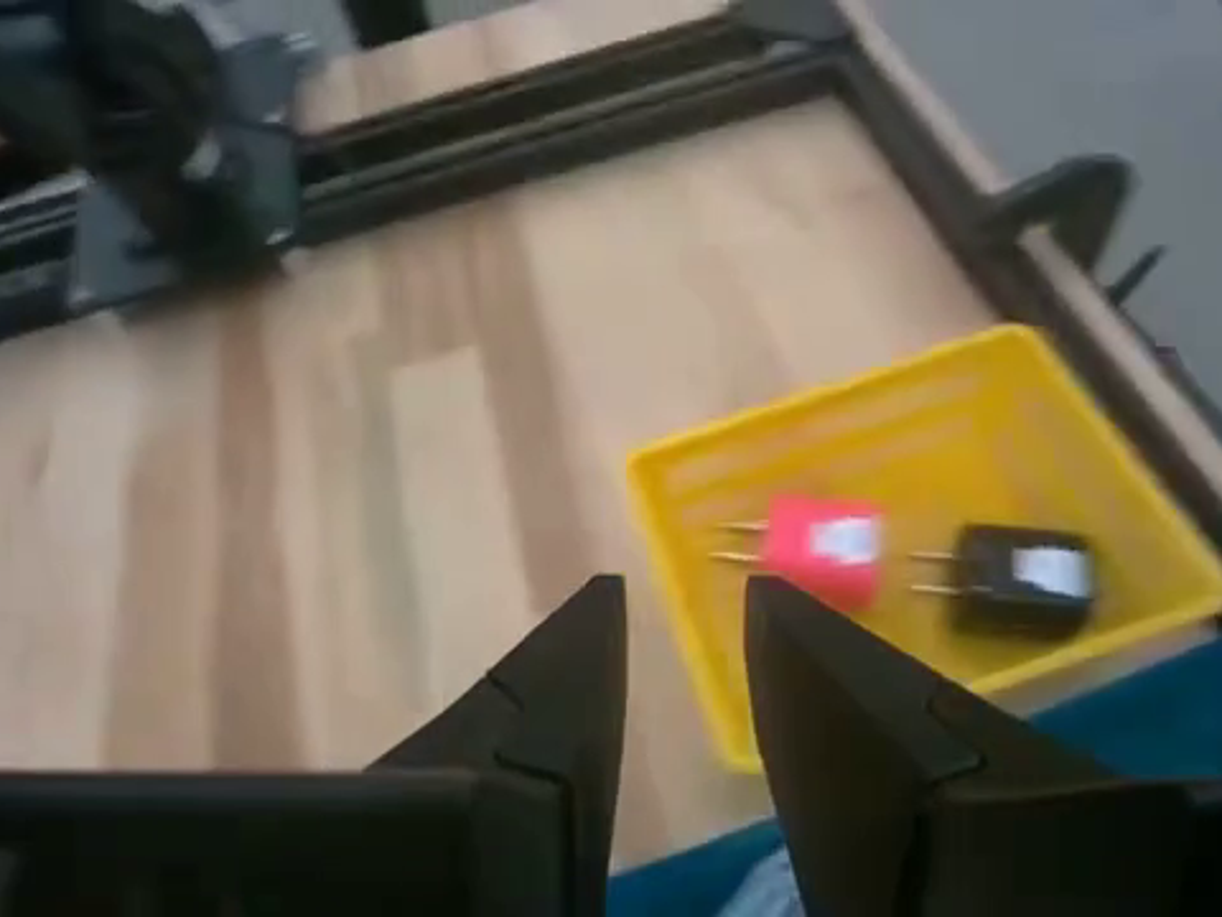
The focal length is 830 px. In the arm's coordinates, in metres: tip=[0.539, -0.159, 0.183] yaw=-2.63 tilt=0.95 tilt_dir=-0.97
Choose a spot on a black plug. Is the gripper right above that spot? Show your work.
Black plug: pixel (1022, 574)
Where the gripper would land: (715, 847)
Offset right in the image ≈ 0.104 m
Offset up in the image ≈ 0.073 m
Image right, in the arm's axes = (cos(yaw), sin(yaw)) = (cos(-2.63), sin(-2.63)) = (-0.872, -0.490)
Image up, in the arm's axes = (-sin(yaw), cos(yaw)) = (0.490, -0.872)
Move = offset right × image right + offset up × image up = 0.104 × (-0.872, -0.490) + 0.073 × (0.490, -0.872) = (-0.055, -0.115) m
Target = tip + move = (0.539, -0.159) + (-0.055, -0.115) = (0.484, -0.274) m
Distance to move = √((-0.055)² + (-0.115)²) = 0.127 m
Lined up (within 0.02 m)? 0.127 ≥ 0.02, so no
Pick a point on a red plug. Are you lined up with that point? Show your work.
Red plug: pixel (826, 541)
Where the gripper would land: (715, 847)
Offset right in the image ≈ 0.044 m
Offset up in the image ≈ 0.089 m
Image right, in the arm's axes = (cos(yaw), sin(yaw)) = (cos(-2.63), sin(-2.63)) = (-0.872, -0.490)
Image up, in the arm's axes = (-sin(yaw), cos(yaw)) = (0.490, -0.872)
Move = offset right × image right + offset up × image up = 0.044 × (-0.872, -0.490) + 0.089 × (0.490, -0.872) = (0.005, -0.099) m
Target = tip + move = (0.539, -0.159) + (0.005, -0.099) = (0.544, -0.258) m
Distance to move = √(0.005² + (-0.099)²) = 0.099 m
Lined up (within 0.02 m)? 0.099 ≥ 0.02, so no
